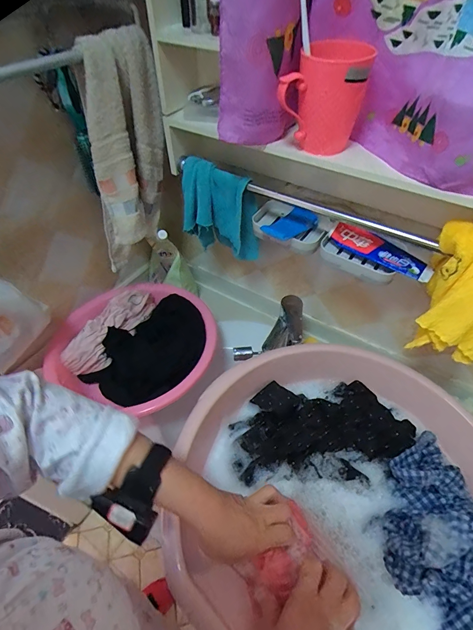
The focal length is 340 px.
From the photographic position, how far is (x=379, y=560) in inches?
17.71

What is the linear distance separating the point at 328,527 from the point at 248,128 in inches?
22.13

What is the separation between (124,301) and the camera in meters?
0.74

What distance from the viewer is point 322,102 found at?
1.358ft

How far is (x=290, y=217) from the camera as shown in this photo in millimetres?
617

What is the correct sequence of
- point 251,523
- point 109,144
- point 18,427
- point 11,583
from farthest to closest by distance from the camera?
point 109,144
point 251,523
point 18,427
point 11,583

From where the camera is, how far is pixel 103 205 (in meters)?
0.59

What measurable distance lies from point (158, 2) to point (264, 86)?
0.19 meters

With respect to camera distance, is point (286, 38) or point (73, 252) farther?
point (73, 252)

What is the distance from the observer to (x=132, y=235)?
612 mm

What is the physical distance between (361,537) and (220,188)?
58.3cm

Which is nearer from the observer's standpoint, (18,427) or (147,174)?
(18,427)

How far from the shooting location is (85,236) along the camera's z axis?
2.366 ft

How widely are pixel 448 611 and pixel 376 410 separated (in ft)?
0.81

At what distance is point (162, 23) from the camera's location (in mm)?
455

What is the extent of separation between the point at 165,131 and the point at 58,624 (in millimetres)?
606

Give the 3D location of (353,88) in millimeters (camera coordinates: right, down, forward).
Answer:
(138, -267, 402)

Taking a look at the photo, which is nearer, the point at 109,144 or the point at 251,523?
the point at 251,523

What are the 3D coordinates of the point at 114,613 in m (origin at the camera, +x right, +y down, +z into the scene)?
(-0.084, 0.206, 0.236)

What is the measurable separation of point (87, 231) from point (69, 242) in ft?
0.15

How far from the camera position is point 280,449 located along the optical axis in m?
0.50

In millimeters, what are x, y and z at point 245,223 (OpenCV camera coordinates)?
(17, -169, 627)

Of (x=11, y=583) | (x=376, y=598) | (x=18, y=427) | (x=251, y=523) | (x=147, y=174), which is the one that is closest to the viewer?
(x=11, y=583)
